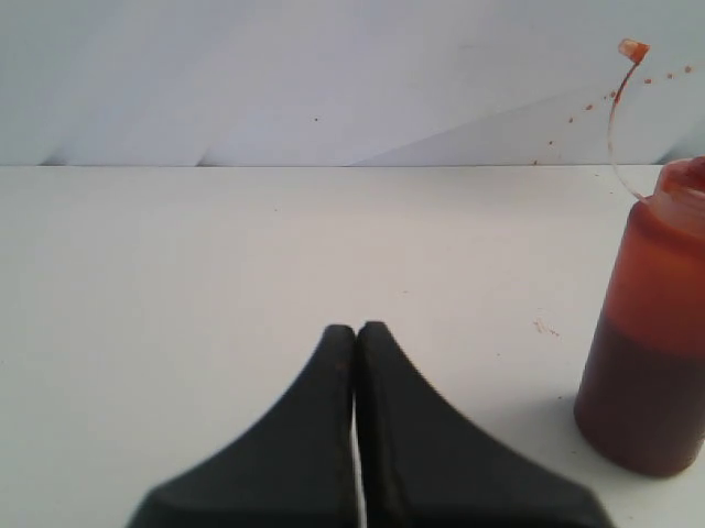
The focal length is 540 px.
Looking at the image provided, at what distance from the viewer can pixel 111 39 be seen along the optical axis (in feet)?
1.908

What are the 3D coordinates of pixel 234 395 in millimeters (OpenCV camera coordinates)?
(-76, 102, 354)

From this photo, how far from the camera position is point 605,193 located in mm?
617

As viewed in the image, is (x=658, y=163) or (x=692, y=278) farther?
(x=658, y=163)

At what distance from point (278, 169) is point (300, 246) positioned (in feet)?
0.612

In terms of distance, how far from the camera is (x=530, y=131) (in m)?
0.656

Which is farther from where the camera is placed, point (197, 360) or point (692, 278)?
point (197, 360)

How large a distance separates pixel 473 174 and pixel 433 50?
6.14 inches

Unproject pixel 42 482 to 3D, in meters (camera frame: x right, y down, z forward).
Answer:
(-0.169, 0.134, 0.301)

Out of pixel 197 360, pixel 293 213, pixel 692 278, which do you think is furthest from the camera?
pixel 293 213

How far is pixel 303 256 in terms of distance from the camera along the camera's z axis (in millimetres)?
502

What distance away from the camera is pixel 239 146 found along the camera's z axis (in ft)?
2.164

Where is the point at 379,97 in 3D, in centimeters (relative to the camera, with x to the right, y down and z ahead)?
(3.4, -16.5, 62.7)

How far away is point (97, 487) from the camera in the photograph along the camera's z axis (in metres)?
0.298

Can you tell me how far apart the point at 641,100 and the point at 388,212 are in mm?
334

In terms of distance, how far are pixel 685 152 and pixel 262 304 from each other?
56.8 centimetres

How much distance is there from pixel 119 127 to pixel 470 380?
1.648 ft

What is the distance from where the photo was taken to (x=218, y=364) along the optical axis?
0.380 m

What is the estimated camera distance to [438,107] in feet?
2.086

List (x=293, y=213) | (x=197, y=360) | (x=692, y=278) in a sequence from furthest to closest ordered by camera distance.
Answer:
(x=293, y=213), (x=197, y=360), (x=692, y=278)

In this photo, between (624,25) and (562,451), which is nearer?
(562,451)

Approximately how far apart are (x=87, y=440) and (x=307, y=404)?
0.296 meters

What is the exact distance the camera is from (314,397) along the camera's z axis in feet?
0.293
